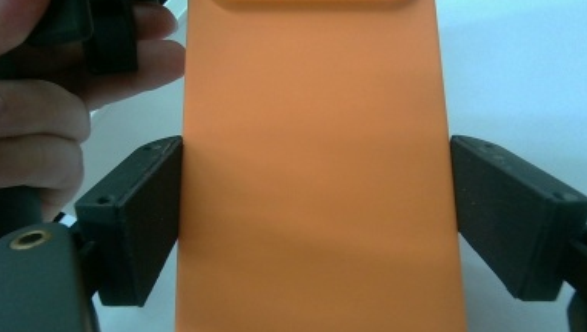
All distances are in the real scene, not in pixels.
As the crow flies, the spot at pixel x=544, y=159 to the spot at pixel x=520, y=99 is 3.6 cm.
As the crow flies, the spot at pixel x=46, y=71 to the spot at pixel x=523, y=152 is 19.9 cm.
As the crow flies, the spot at pixel x=506, y=312 to the spot at pixel x=22, y=17 is 16.9 cm.
In camera coordinates, the spot at pixel x=506, y=312 has a depth of 10.9 cm.
Seen from the camera, the spot at pixel x=523, y=152 lies at a depth of 13.8 cm.
From the viewpoint of this photo, the spot at pixel x=22, y=17 is 8.8 cm away.
